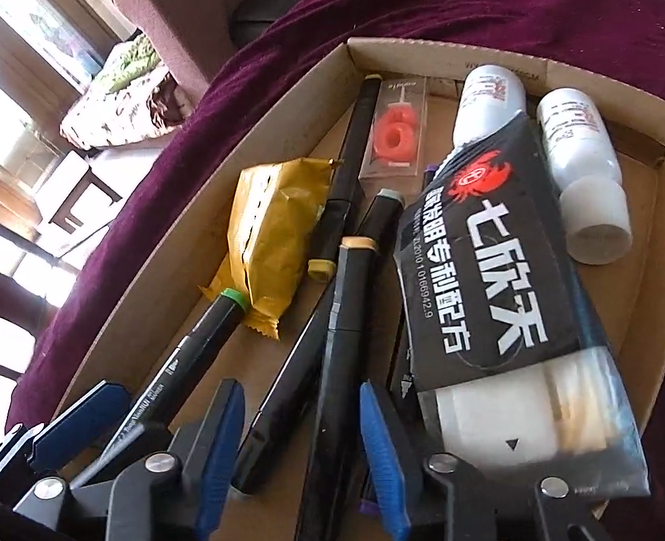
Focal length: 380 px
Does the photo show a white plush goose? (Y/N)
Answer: N
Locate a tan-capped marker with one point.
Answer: 328,416
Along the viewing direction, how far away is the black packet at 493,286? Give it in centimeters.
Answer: 9.1 cm
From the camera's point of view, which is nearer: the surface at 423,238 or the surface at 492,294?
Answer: the surface at 492,294
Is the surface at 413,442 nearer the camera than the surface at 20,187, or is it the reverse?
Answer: the surface at 413,442
